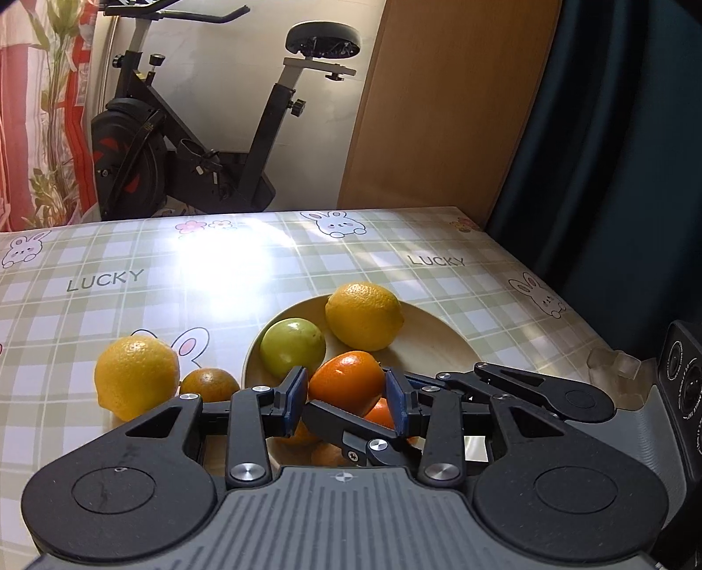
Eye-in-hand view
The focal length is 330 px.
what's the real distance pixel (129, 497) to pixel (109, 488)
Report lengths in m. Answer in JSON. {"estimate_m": 0.006}
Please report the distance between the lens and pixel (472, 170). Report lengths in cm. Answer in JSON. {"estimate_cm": 57.5}
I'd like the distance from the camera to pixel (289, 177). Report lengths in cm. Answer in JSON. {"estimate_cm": 129.6}
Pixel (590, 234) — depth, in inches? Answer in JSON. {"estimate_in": 16.4}
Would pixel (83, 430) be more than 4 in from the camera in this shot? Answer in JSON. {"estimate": true}
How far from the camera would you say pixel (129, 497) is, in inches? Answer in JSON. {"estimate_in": 1.7}
